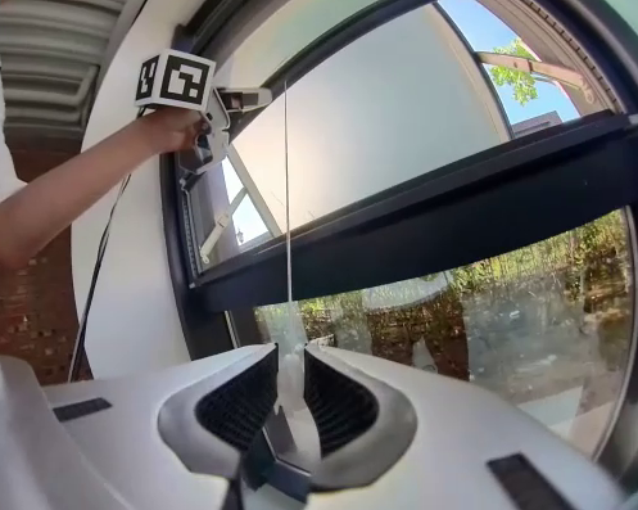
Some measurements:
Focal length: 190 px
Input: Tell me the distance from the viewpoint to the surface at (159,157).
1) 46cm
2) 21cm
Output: 1
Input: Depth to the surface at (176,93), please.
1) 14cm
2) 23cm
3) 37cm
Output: 1
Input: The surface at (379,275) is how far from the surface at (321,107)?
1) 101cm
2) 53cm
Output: 2
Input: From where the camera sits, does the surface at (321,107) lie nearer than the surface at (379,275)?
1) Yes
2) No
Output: 2
